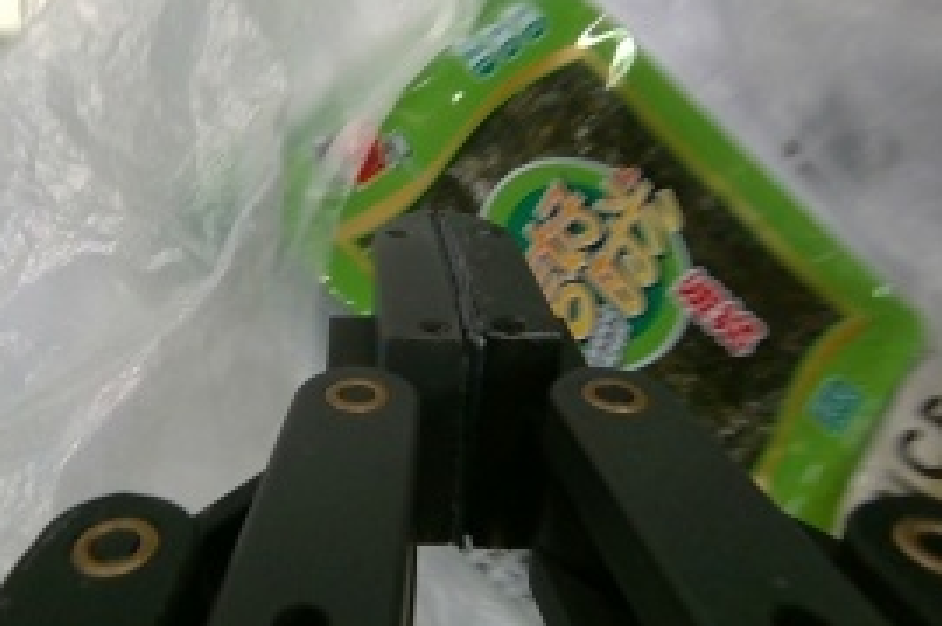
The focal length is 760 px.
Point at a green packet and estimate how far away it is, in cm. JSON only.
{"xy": [544, 134], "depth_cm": 17.8}
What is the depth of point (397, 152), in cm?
16.8
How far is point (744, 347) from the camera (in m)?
0.168
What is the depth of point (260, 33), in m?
0.217
